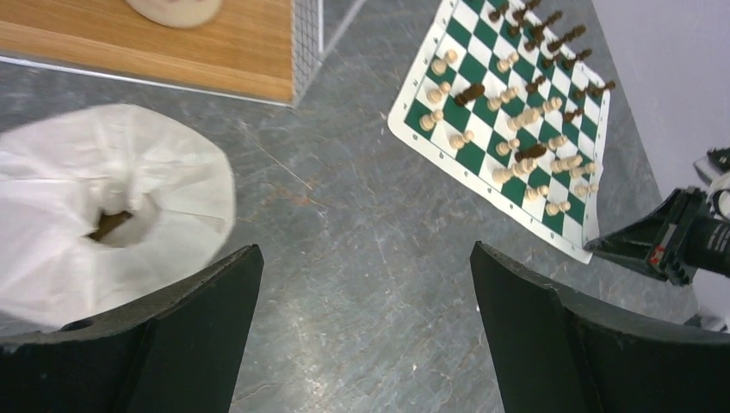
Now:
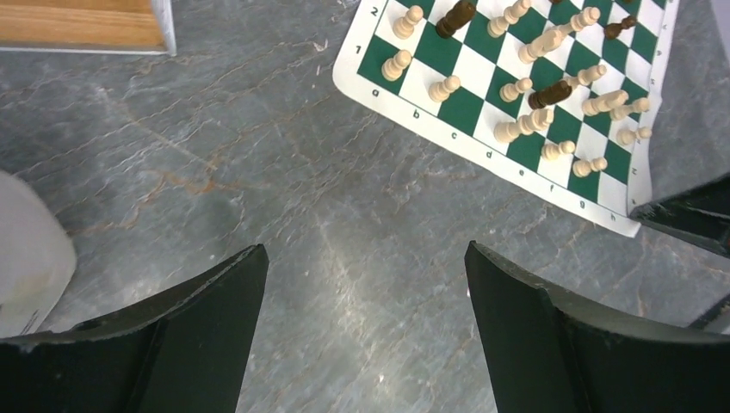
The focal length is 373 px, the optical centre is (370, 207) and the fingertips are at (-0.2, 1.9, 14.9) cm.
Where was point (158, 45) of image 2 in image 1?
[288, 100]
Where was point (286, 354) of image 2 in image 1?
[348, 336]
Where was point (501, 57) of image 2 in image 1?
[496, 124]
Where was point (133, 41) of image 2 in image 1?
[273, 95]
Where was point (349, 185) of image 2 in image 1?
[398, 214]
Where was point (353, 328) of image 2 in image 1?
[396, 323]
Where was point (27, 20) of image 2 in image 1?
[213, 73]
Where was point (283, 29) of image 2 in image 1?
[362, 100]
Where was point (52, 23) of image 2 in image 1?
[227, 77]
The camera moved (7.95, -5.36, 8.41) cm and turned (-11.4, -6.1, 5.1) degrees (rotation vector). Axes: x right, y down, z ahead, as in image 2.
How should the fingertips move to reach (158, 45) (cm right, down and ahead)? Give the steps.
In image 1: (288, 100)
Lens distortion: small
Corrected for the turn = (288, 100) rotated by (11.4, 6.1, -5.1) degrees = (311, 23)
Disparity in x = 311 - 158 = 153 px
Pixels from centre = 311 - 370 = -59 px
Depth = (focal length * move right - pixels from centre * move ahead) / disparity = (373 * 7.95 - (-59) * 8.41) / 153 = (2965.35 - (-496.19)) / 153 = 3461.54 / 153 = 22.6 cm
Right of the camera ~ -13.0 cm
Down from the camera ~ -10.0 cm
Offset = (right, down, depth) - fingertips = (-13.0, -10.0, 22.6) - (-0.2, 1.9, 14.9) = (-12.8, -11.9, 7.7) cm
Is that point where the fingertips would close? no
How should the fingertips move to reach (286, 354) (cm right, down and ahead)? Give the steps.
In image 1: (348, 336)
Lens distortion: small
Corrected for the turn = (348, 336) rotated by (11.4, 6.1, -5.1) degrees = (396, 257)
Disparity in x = 396 - 286 = 110 px
Pixels from centre = 396 - 370 = 26 px
Depth = (focal length * move right - pixels from centre * move ahead) / disparity = (373 * 7.95 - 26 * 8.41) / 110 = (2965.35 - 218.66) / 110 = 2746.69 / 110 = 25.0 cm
Right of the camera = (x - centre x) * depth / focal length = (286 - 370) * 25.0 / 373 = -5.6 cm
Down from the camera = (y - centre y) * depth / focal length = (354 - 207) * 25.0 / 373 = 9.9 cm
Offset = (right, down, depth) - fingertips = (-5.6, 9.9, 25.0) - (-0.2, 1.9, 14.9) = (-5.4, 8.0, 10.1) cm
Is that point where the fingertips would close? no
